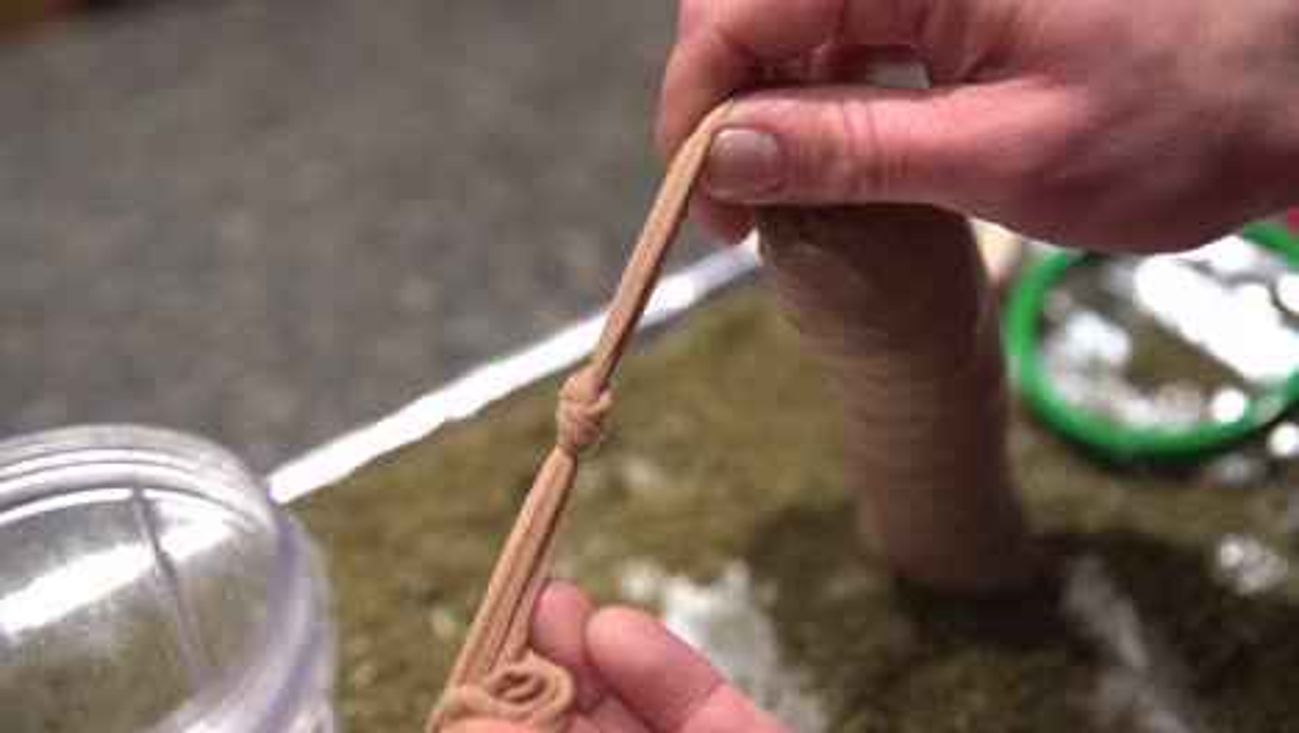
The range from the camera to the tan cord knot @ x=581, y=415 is 365 millimeters.
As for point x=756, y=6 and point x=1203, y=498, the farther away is point x=1203, y=498.
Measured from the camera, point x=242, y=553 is 385 millimeters away.
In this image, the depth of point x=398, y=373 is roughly 533 millimeters.
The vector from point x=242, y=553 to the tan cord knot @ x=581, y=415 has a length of 71 millimeters.
